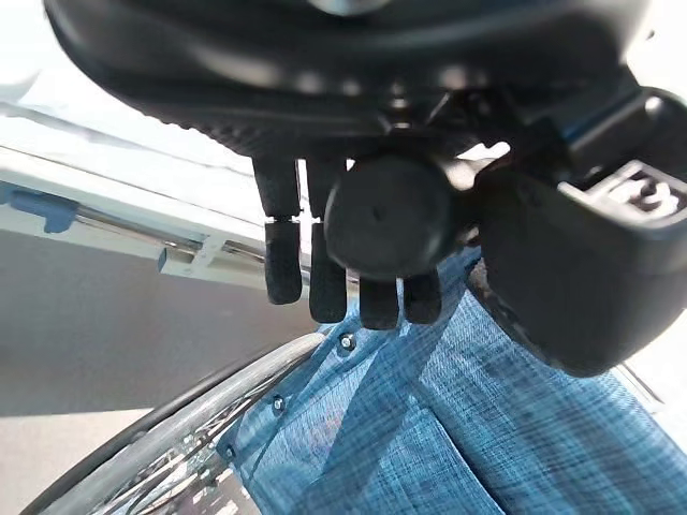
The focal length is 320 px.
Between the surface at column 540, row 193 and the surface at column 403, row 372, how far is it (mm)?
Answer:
191 mm
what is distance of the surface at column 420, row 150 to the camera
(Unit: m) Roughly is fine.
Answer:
0.07 m
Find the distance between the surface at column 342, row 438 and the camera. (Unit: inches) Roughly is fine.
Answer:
10 in
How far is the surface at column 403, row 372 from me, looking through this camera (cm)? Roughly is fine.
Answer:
23 cm
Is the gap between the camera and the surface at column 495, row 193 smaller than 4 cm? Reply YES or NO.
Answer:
NO
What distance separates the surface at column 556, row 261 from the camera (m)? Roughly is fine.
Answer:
0.06 m
